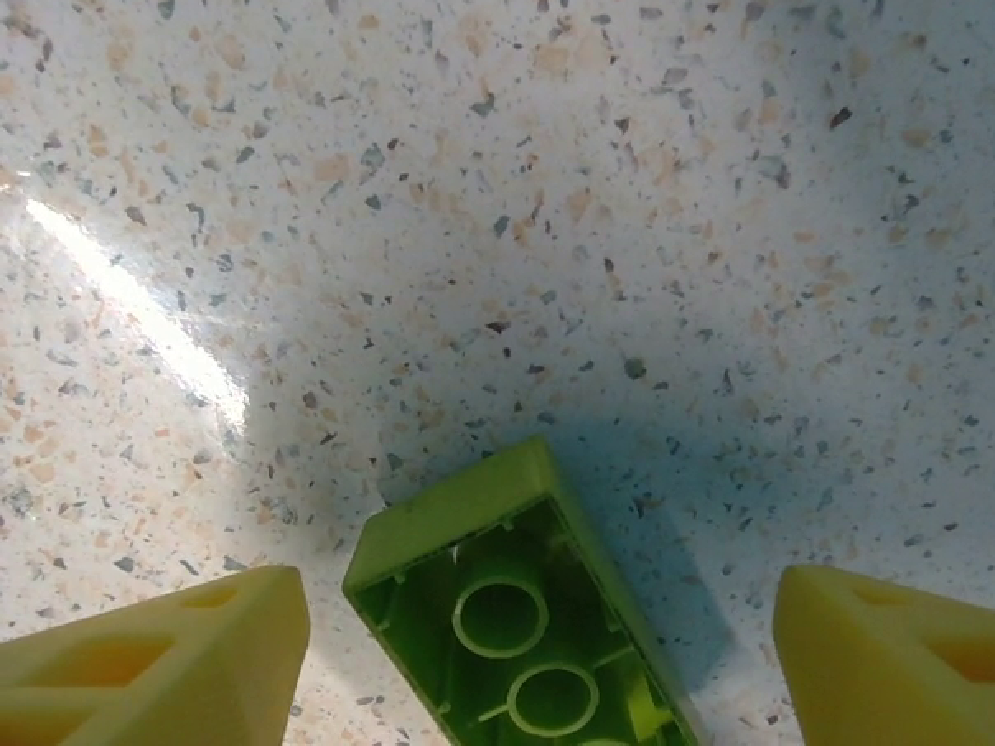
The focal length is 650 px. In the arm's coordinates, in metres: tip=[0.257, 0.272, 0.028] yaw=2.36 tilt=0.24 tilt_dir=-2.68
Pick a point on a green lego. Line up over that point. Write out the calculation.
Green lego: at (514, 618)
Spot straight below the gripper: (539, 596)
Error right in the image ~ -0.004 m
Error up in the image ~ -0.002 m
Image right, in the arm's axes = (cos(yaw), sin(yaw)) = (cos(2.36), sin(2.36)) = (-0.710, 0.704)
Image up, in the arm's axes = (-sin(yaw), cos(yaw)) = (-0.704, -0.710)
Move = error right * image right + error up * image up = -0.004 * (-0.710, 0.704) + (-0.002) * (-0.704, -0.710) = (0.004, -0.001) m
Target = tip + move = (0.257, 0.272) + (0.004, -0.001) = (0.261, 0.271) m
Distance to move = sqrt(0.004**2 + (-0.001)**2) = 0.004 m
Lined up before moving (within 0.02 m)? 0.004 < 0.02, so yes
